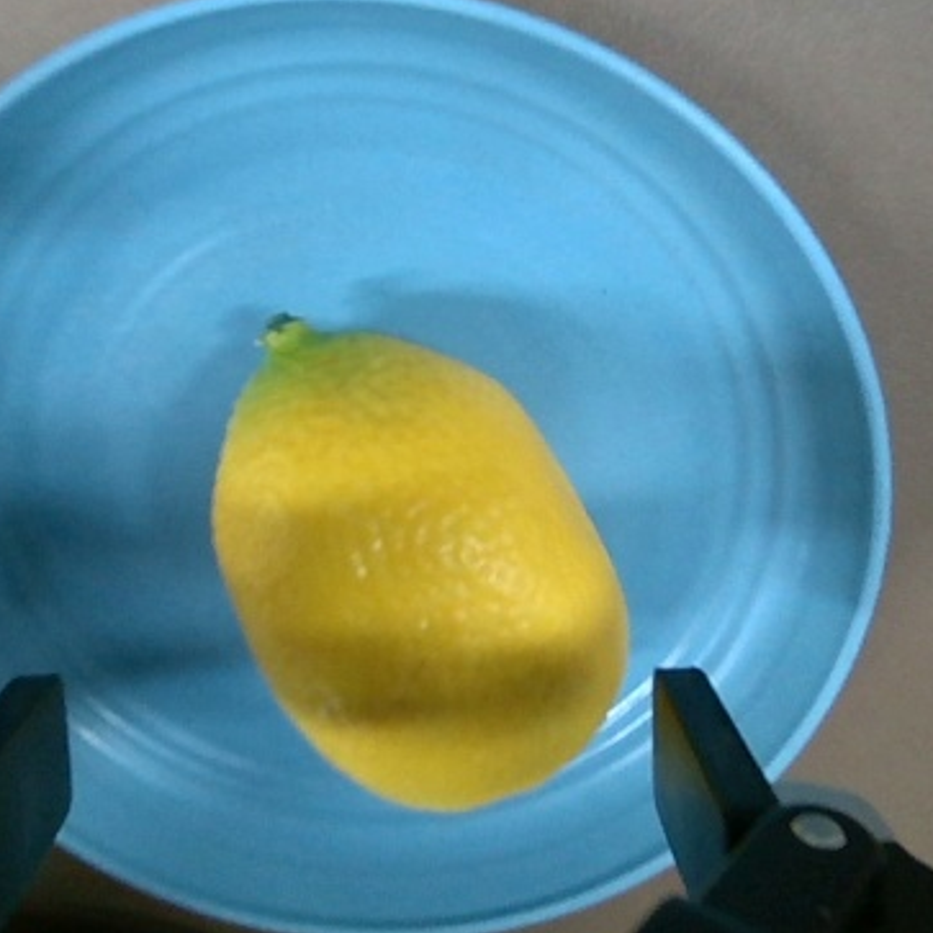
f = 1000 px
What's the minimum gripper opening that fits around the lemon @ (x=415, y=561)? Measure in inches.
2 in

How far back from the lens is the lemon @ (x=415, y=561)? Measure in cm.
15 cm

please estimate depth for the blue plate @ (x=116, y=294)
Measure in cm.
20 cm

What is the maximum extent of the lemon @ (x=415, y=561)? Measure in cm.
9 cm

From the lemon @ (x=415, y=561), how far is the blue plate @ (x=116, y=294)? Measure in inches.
3 in

